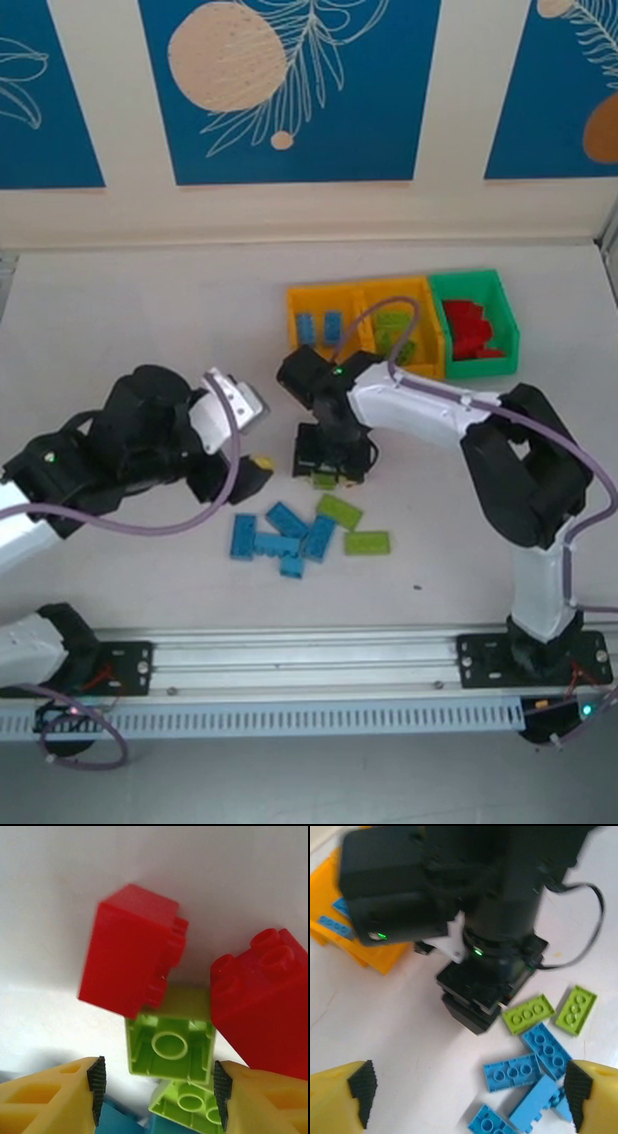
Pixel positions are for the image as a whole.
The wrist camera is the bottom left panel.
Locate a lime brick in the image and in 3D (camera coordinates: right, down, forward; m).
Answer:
(171, 1047), at (0.006, 0.026, 0.095)

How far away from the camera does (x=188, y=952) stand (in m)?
0.096

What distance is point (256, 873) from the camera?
0.079 metres

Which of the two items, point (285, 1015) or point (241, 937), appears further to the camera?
point (241, 937)

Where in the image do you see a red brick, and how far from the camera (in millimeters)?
(133, 951), 66 millimeters

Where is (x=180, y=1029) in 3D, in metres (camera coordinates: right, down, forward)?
(0.010, 0.017, 0.090)

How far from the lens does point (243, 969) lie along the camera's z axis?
85 mm

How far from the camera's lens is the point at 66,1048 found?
134mm

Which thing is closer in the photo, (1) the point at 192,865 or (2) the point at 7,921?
(1) the point at 192,865

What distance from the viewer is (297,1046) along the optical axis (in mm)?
72

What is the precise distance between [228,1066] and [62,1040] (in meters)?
0.087

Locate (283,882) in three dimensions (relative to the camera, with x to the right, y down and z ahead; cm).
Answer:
(4.2, -3.1, 7.9)

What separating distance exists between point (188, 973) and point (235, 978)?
2.4 cm

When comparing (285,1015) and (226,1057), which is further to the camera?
(226,1057)

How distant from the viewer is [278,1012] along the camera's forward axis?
6.9 cm

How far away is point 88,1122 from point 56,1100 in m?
0.020

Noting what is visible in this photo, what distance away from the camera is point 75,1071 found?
79 mm

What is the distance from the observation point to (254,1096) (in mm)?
65

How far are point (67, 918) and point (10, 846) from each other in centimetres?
3.0
